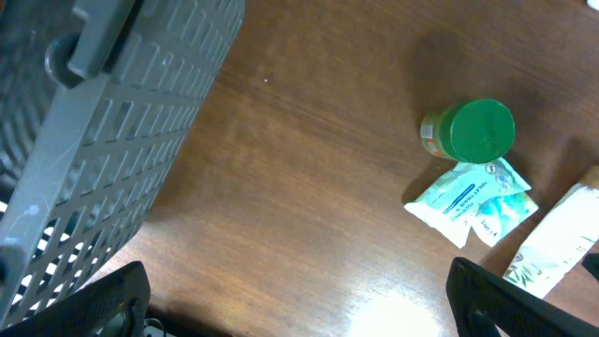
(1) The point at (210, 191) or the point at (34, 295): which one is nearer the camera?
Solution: the point at (34, 295)
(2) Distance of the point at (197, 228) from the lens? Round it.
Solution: 0.40 m
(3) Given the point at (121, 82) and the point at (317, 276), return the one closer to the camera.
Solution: the point at (121, 82)
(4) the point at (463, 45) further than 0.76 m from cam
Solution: no
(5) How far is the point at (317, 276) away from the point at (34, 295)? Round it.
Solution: 0.30 m
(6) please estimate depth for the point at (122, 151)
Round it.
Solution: 0.21 m
